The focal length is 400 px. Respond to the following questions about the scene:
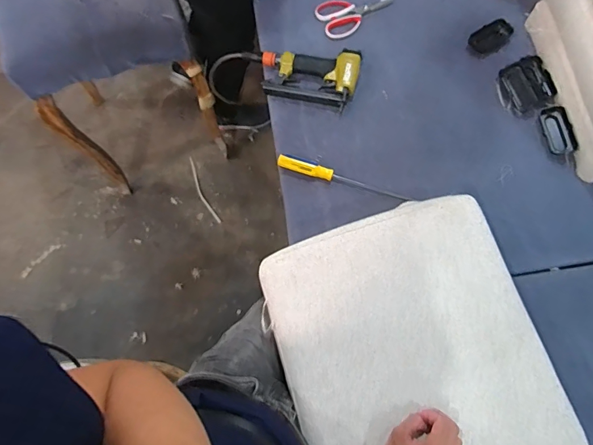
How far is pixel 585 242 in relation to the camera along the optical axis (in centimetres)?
79.9

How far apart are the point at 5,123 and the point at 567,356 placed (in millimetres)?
2411

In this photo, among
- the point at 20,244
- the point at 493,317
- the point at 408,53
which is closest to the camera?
the point at 493,317

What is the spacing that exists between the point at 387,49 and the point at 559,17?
0.382 m

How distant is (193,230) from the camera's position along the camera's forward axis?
1703 millimetres

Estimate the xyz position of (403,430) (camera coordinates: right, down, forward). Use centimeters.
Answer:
(15.9, 30.7, 59.0)

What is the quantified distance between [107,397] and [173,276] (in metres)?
1.377

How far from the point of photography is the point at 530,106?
34.82 inches

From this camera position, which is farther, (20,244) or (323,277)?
(20,244)

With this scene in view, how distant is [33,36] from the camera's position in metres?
1.082

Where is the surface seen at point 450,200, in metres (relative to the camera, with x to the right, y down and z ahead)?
(0.287, -0.042, 0.732)

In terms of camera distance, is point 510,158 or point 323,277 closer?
point 323,277

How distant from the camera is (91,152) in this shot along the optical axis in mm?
1473

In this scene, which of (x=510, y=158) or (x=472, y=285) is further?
(x=510, y=158)

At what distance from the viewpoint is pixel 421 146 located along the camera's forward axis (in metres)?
0.884

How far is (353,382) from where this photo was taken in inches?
25.33

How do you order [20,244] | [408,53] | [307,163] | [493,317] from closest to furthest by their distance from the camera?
[493,317], [307,163], [408,53], [20,244]

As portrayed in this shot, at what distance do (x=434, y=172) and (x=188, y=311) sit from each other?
43.81 inches

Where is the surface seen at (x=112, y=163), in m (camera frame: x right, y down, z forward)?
(-0.701, -0.225, 1.572)

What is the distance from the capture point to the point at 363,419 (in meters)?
0.625

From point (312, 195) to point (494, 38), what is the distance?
23.52 inches

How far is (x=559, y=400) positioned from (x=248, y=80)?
124.3 cm

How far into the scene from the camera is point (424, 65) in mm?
951
